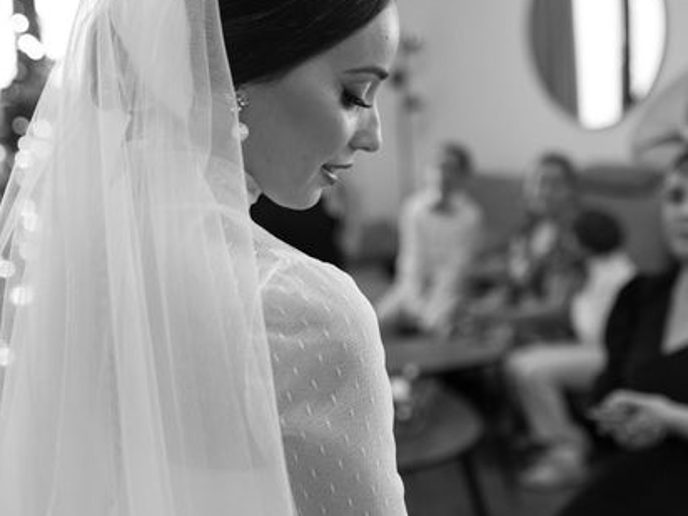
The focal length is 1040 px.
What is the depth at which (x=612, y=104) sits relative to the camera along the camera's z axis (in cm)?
520

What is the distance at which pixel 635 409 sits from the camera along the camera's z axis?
2152mm

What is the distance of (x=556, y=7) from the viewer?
546cm

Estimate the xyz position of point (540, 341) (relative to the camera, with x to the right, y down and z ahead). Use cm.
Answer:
(76, 32, 401)

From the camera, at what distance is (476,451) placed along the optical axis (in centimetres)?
405

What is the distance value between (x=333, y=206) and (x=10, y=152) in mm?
1684

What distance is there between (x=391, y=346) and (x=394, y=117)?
3101mm

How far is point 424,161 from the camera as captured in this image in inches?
260

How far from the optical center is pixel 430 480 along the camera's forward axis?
3728 millimetres

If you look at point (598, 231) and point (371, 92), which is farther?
point (598, 231)

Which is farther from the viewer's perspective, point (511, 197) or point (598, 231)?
point (511, 197)

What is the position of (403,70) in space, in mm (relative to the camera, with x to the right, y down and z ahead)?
(364, -1148, 6388)

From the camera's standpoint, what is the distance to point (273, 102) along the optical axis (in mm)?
843

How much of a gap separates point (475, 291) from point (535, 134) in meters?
1.31

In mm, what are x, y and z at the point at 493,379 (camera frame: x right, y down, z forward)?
(626, 511, 4350)

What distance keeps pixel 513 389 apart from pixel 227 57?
3283mm

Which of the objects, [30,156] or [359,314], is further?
[30,156]

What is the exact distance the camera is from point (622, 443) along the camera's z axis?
2.22 meters

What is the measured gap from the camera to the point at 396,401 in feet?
10.2

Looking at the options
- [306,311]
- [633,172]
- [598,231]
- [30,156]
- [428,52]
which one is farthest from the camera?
[428,52]

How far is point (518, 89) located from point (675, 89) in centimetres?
342

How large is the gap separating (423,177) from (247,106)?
5.82 m

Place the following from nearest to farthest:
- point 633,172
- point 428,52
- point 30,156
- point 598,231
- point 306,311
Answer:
1. point 306,311
2. point 30,156
3. point 598,231
4. point 633,172
5. point 428,52
